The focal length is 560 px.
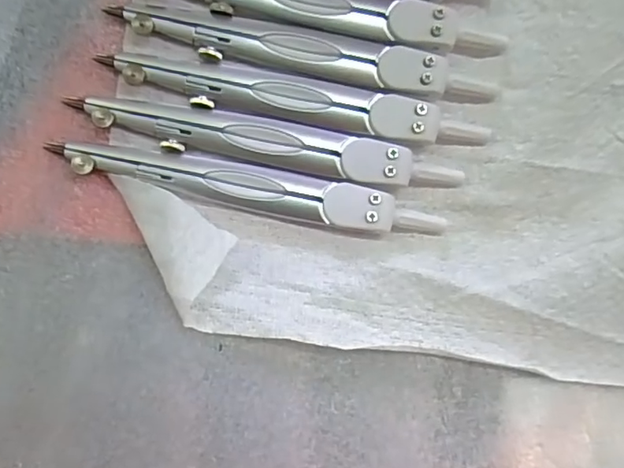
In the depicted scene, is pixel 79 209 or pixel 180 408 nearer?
pixel 180 408

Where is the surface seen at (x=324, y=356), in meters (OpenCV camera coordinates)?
(0.004, 0.038, 0.175)

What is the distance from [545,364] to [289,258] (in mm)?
96

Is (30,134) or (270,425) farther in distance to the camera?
(30,134)

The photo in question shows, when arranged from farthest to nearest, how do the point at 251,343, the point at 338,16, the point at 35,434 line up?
1. the point at 338,16
2. the point at 251,343
3. the point at 35,434

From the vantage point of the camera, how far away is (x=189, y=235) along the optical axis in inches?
6.70

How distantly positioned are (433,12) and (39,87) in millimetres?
132

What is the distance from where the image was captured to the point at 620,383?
0.656 ft

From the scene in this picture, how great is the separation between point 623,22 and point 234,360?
17.5 cm

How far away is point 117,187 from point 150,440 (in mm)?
81

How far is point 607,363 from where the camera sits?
0.199 m

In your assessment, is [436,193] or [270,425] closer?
[270,425]

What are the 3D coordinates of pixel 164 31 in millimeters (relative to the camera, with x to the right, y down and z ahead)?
(-48, -66, 184)

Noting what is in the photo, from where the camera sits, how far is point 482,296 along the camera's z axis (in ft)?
0.615

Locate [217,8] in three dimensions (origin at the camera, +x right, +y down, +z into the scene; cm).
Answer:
(-3.1, -7.5, 18.5)

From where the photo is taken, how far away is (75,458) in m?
0.139

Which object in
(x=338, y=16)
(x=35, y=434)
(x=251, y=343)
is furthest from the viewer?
(x=338, y=16)

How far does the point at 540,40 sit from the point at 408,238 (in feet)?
0.270

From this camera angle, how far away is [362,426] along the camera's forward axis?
0.168 metres

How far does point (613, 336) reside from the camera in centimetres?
19.8

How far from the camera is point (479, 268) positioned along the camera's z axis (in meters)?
0.192

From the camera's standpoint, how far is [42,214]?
17.7 centimetres

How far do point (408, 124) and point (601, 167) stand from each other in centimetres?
7.3
